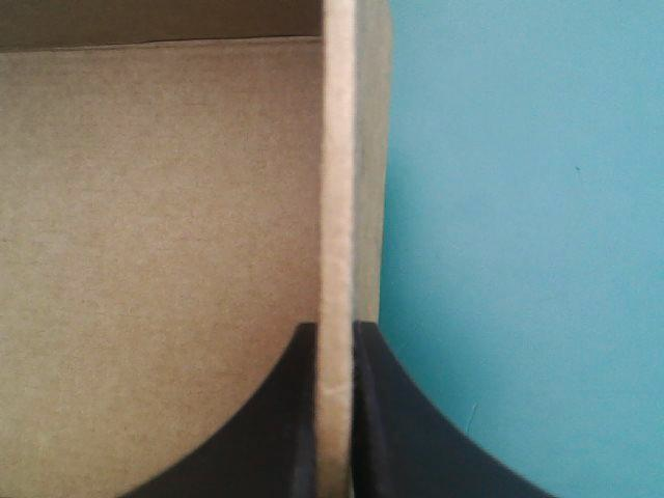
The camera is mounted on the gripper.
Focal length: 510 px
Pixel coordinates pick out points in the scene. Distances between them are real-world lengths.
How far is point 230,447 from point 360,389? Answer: 2.8 cm
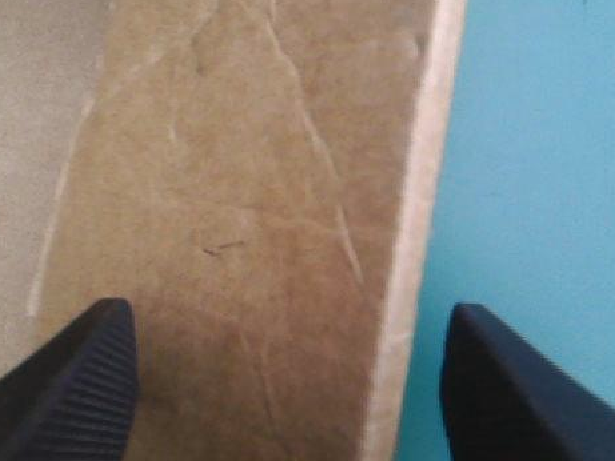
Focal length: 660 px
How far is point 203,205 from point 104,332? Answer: 3.1 cm
